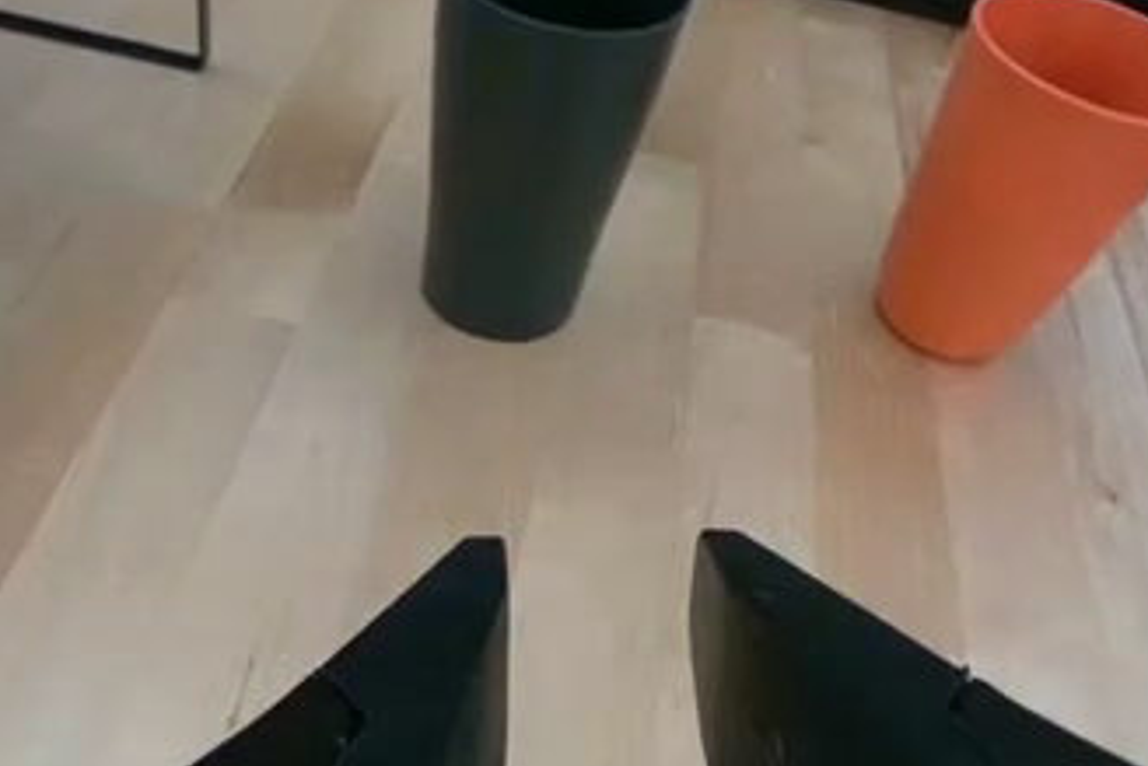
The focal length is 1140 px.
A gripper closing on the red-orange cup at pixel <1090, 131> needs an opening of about 74 mm.
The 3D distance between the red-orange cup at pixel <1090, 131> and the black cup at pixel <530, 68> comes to 178 mm.
